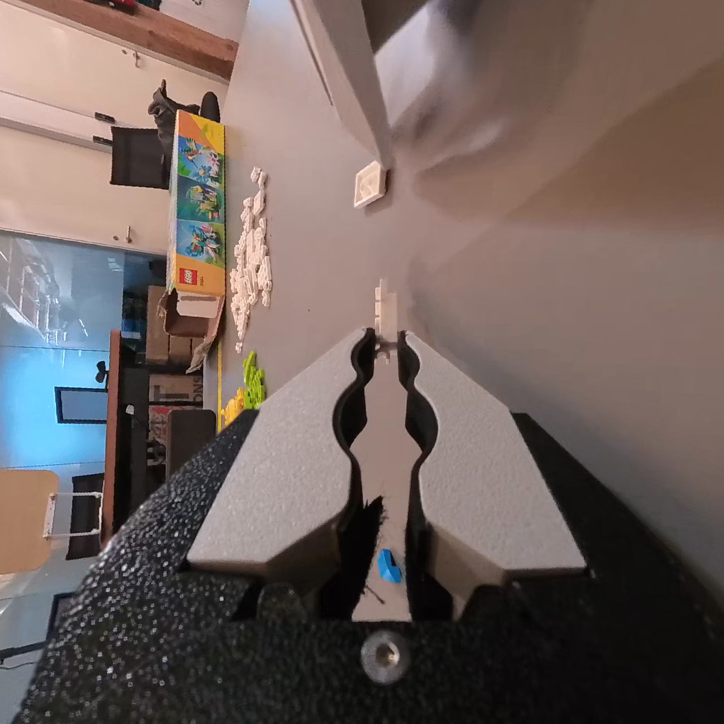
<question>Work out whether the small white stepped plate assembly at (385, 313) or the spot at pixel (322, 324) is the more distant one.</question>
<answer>The farther one is the spot at pixel (322, 324).</answer>
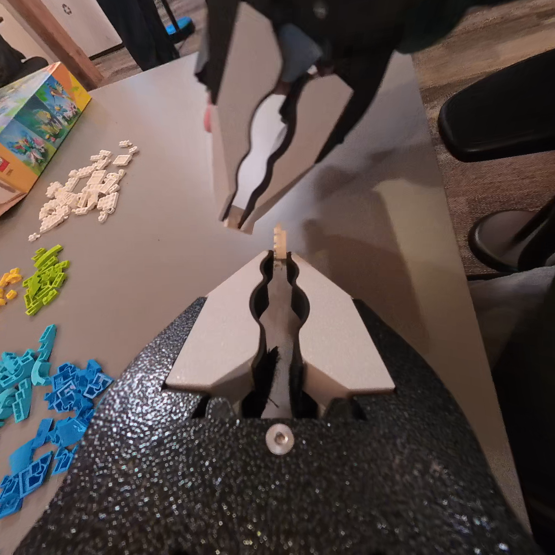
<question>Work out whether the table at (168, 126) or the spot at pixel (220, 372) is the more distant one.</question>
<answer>The farther one is the table at (168, 126).</answer>
